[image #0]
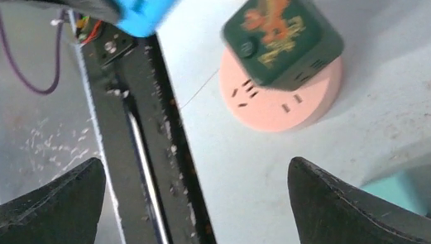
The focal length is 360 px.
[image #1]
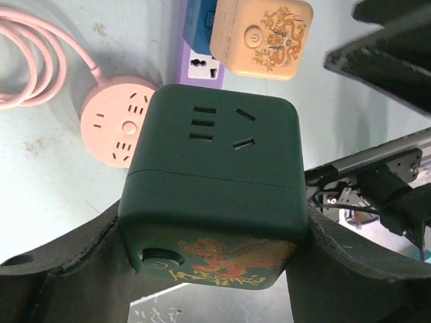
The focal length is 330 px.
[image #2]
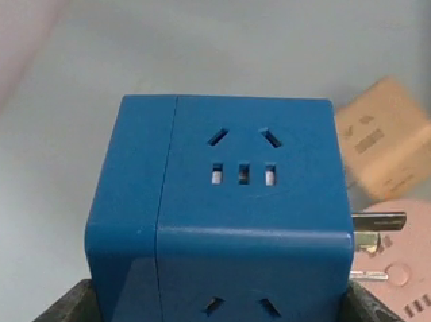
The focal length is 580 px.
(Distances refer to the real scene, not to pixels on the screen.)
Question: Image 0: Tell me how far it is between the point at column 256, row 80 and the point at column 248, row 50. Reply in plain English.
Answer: Measured in 3D, the distance from the point at column 256, row 80 to the point at column 248, row 50 is 2.1 cm.

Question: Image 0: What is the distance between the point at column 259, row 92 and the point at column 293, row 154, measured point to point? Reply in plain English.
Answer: The distance separating the point at column 259, row 92 and the point at column 293, row 154 is roughly 6.6 cm.

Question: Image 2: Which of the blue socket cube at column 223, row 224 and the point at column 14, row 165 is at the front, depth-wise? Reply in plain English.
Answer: Between the point at column 14, row 165 and the blue socket cube at column 223, row 224, the nearer to the camera turns out to be the blue socket cube at column 223, row 224.

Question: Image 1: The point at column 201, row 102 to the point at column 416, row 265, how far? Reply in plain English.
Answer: The distance separating the point at column 201, row 102 and the point at column 416, row 265 is roughly 8.1 cm.

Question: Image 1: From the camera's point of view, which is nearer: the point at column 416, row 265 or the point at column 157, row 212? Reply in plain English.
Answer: Of the two, the point at column 416, row 265 and the point at column 157, row 212, the one nearest the camera is the point at column 416, row 265.

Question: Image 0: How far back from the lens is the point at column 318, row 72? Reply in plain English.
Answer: From where the picture was taken, the point at column 318, row 72 is about 27.1 cm away.

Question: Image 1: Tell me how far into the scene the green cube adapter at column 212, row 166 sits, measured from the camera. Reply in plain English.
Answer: In camera coordinates, the green cube adapter at column 212, row 166 has a depth of 10.2 cm.

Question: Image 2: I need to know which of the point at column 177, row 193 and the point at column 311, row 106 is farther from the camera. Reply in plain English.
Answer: In terms of distance to the camera, between the point at column 177, row 193 and the point at column 311, row 106 the larger belongs to the point at column 311, row 106.

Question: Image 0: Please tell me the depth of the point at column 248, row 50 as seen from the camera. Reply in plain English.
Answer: The point at column 248, row 50 has a depth from the camera of 24.1 cm.

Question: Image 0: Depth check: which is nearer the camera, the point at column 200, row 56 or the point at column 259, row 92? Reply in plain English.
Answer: Between the point at column 200, row 56 and the point at column 259, row 92, the one that comes first in depth is the point at column 259, row 92.

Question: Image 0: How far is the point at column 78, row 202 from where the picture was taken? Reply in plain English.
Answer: The point at column 78, row 202 lies at roughly 11.7 cm from the camera.

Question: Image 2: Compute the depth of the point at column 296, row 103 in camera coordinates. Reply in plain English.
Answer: From where the picture was taken, the point at column 296, row 103 is about 16.0 cm away.

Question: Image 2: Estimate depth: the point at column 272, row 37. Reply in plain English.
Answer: The point at column 272, row 37 is at a depth of 51.7 cm.

